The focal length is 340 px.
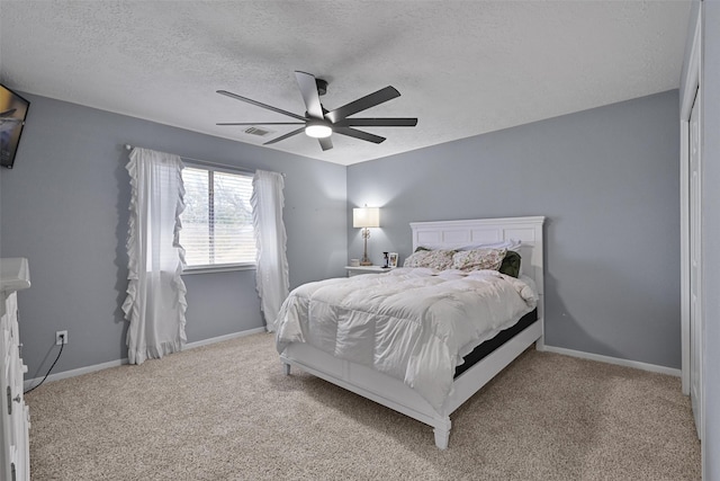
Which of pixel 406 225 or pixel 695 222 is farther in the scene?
pixel 406 225

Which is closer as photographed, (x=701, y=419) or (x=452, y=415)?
(x=701, y=419)

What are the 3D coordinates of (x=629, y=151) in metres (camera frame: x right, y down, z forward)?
(2.40, -0.79, 3.04)

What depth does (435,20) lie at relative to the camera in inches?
76.4

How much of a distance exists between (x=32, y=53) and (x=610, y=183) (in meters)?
4.60

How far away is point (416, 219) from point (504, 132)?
1486 millimetres

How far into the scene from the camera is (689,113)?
2361 millimetres

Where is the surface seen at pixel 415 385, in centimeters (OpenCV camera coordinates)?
(31, 80, 188)

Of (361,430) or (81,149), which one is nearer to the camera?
(361,430)

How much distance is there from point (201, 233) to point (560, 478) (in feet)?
12.2

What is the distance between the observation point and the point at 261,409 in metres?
2.33

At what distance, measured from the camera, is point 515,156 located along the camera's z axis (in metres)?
3.71

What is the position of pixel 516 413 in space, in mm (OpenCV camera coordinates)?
(1019, 1125, 2217)

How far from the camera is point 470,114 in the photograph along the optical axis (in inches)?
132

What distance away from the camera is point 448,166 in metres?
4.28

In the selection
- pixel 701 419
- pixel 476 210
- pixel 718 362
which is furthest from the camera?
pixel 476 210

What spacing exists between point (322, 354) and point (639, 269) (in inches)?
112

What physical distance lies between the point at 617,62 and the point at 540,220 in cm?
149

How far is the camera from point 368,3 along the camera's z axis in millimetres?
1807

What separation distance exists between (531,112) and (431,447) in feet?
10.0

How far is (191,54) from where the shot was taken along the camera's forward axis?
7.51ft

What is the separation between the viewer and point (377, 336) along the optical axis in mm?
2148

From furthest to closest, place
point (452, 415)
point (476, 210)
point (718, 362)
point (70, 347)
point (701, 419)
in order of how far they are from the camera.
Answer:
point (476, 210) > point (70, 347) > point (452, 415) > point (701, 419) > point (718, 362)
